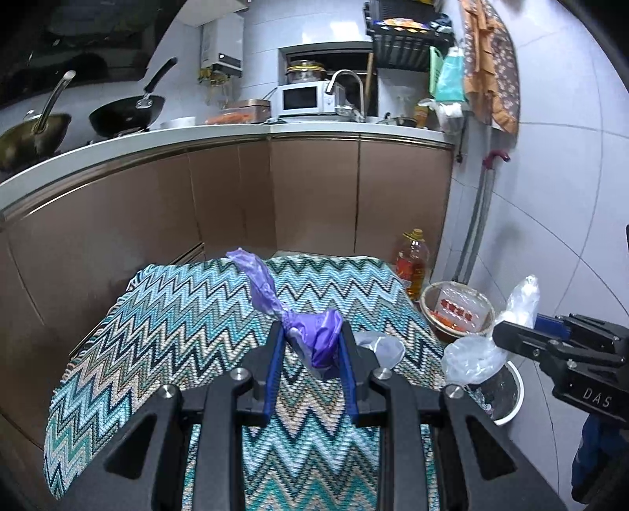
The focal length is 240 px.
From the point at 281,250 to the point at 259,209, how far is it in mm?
344

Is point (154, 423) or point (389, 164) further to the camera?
point (389, 164)

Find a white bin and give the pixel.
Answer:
(511, 397)

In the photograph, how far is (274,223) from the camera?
132.4 cm

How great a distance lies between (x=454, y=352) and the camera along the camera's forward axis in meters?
0.118

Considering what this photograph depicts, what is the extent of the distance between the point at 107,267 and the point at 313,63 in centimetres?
174.1

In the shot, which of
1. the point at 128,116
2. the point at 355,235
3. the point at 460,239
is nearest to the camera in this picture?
the point at 128,116

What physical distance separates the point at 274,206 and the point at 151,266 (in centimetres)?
85.2

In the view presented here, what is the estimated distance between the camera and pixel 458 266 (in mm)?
781

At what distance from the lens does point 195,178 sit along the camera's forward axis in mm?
664

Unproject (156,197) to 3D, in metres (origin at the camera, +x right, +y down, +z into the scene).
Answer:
(-0.410, -0.177, 0.527)

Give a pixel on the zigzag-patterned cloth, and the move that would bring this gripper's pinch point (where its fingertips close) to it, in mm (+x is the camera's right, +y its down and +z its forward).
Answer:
[177,334], offset (-219, 79, 209)

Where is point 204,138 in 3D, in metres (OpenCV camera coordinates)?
(-0.344, -0.405, 0.642)

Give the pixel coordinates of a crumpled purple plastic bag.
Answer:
(315,334)

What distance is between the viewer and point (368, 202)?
1126mm

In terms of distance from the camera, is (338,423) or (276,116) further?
(276,116)

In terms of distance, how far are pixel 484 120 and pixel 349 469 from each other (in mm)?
1012

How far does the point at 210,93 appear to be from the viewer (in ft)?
4.025

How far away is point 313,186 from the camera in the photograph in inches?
45.91

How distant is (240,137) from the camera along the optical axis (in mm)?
848

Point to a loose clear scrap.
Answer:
[381, 346]
